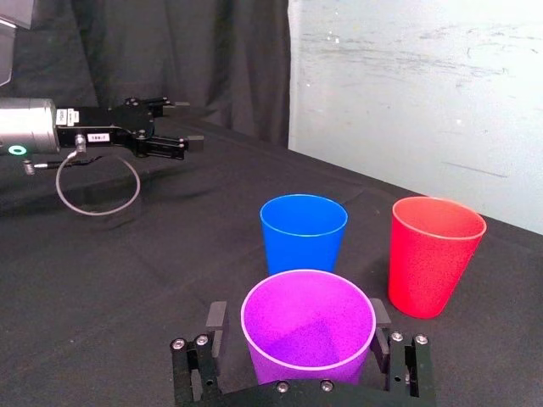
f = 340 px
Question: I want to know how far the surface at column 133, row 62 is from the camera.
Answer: Roughly 0.758 m from the viewpoint.

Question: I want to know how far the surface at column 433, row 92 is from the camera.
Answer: Roughly 0.683 m from the viewpoint.

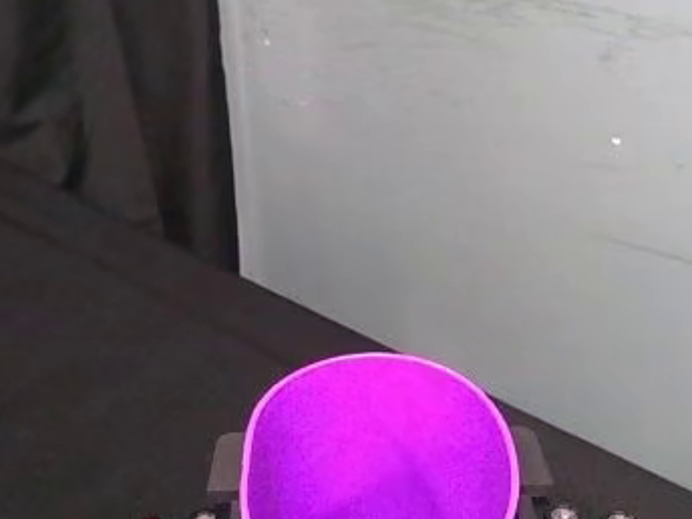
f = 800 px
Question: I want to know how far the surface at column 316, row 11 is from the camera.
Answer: Roughly 0.795 m from the viewpoint.

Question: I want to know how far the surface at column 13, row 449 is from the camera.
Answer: Roughly 0.413 m from the viewpoint.

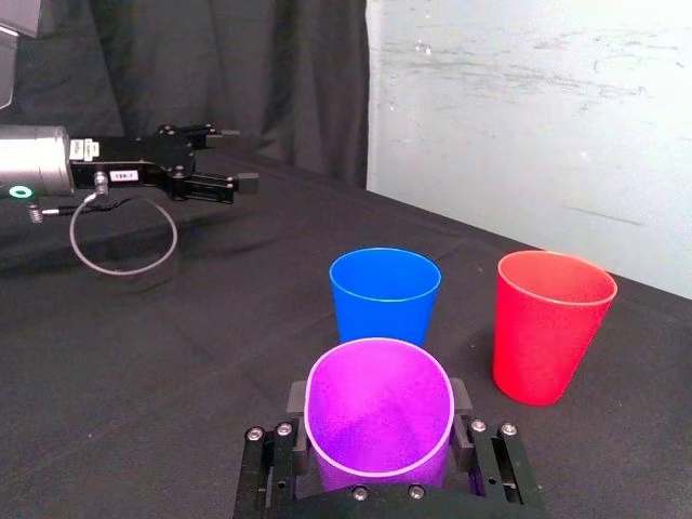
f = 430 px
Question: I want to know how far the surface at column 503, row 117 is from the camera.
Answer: Roughly 0.740 m from the viewpoint.

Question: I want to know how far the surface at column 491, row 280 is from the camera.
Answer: Roughly 0.402 m from the viewpoint.

